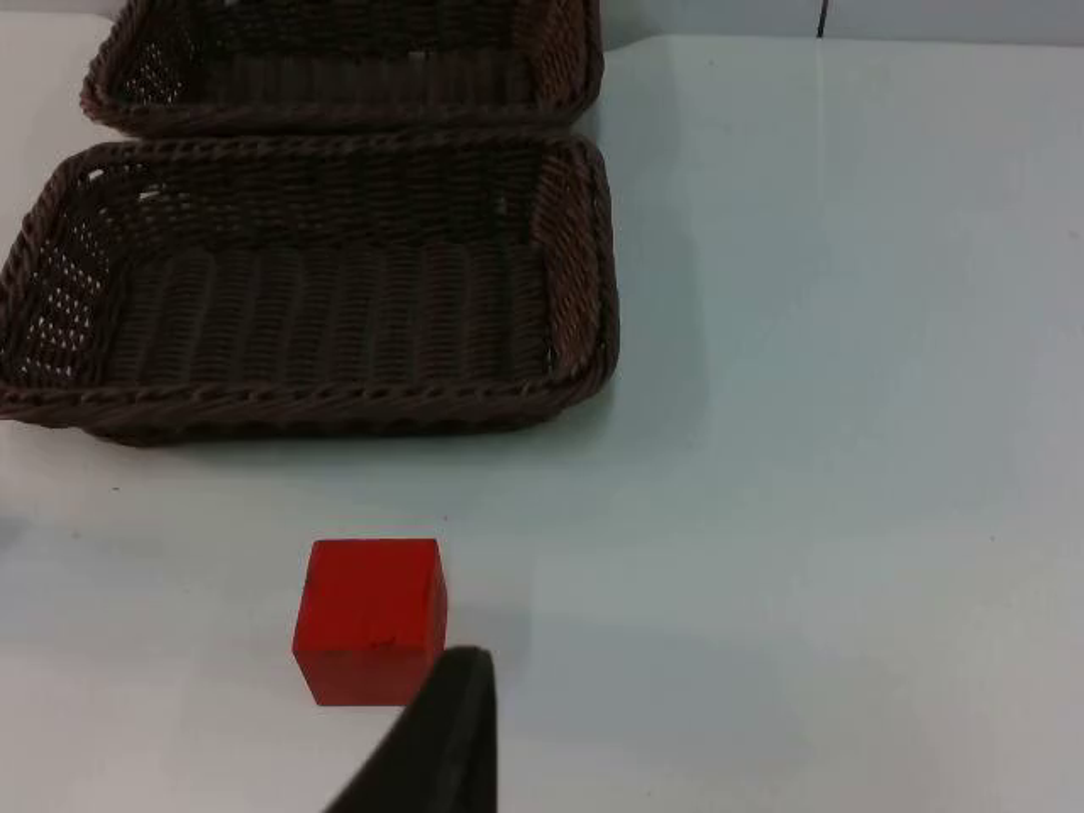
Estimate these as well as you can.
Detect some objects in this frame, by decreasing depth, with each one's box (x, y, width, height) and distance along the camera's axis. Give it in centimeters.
- brown wicker basket: [83, 0, 520, 137], 64.1 cm
- brown wicker basket: [0, 130, 618, 314], 54.9 cm
- red cube: [293, 540, 154, 166], 38.0 cm

